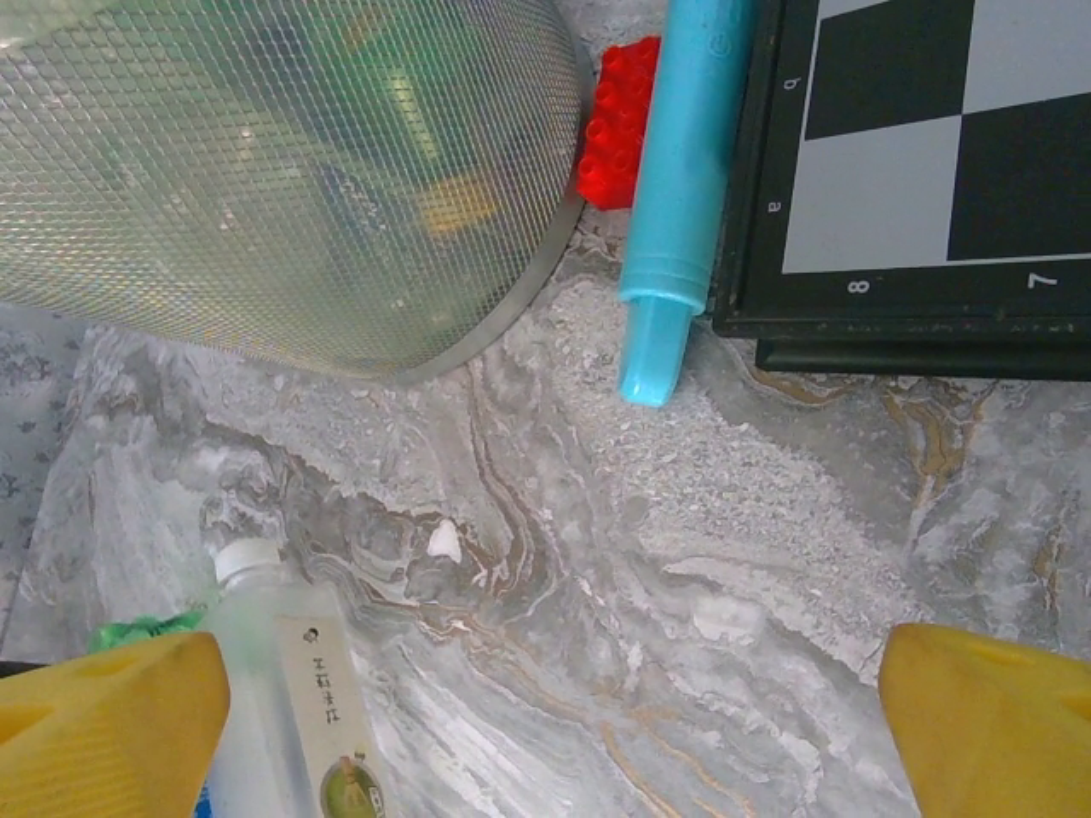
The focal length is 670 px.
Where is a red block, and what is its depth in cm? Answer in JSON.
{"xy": [623, 94], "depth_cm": 26.4}
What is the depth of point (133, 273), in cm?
20.9
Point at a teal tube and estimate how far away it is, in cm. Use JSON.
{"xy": [675, 222], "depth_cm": 22.7}
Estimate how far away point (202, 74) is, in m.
0.166
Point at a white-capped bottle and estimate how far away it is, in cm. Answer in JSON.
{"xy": [297, 757], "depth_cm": 26.3}
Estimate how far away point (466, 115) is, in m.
0.229
